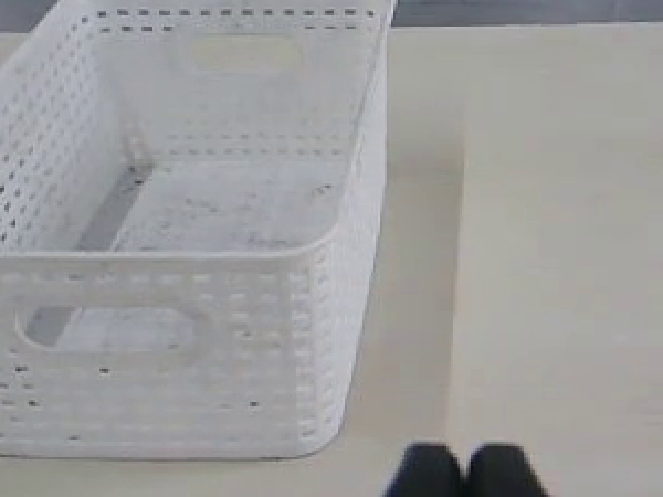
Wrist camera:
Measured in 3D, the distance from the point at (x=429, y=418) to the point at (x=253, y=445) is 2.5 inches.
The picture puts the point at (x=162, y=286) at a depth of 12.9 inches.
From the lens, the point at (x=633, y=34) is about 25.0 inches away.
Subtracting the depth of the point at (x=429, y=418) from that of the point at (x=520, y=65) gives 9.0 inches.
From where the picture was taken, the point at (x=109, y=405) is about 14.4 inches away.
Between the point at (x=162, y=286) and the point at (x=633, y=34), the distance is 16.0 inches.
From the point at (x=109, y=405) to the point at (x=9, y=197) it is 4.3 inches.
